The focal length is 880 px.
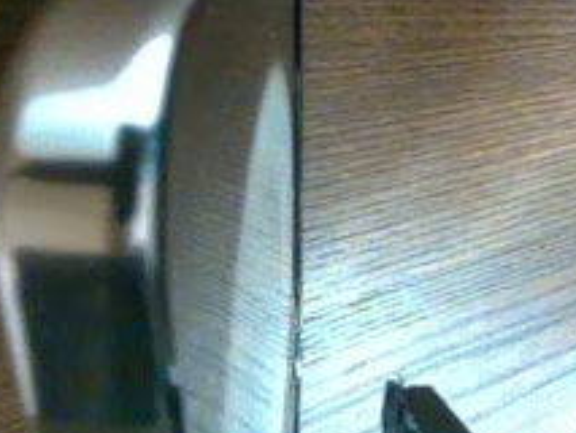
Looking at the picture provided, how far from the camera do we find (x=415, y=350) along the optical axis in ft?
0.571

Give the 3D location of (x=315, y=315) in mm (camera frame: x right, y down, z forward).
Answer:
(4, 16, 146)

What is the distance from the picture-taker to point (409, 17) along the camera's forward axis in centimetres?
12.7

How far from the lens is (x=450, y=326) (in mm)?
179

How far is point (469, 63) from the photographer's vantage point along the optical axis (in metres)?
0.143

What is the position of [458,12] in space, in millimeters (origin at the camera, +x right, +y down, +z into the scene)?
(27, -32, 135)

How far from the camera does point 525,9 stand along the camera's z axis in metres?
0.147

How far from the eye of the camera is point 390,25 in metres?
0.126

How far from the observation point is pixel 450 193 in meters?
0.157

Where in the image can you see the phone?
(171, 144)

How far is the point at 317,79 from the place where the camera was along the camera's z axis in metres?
0.121
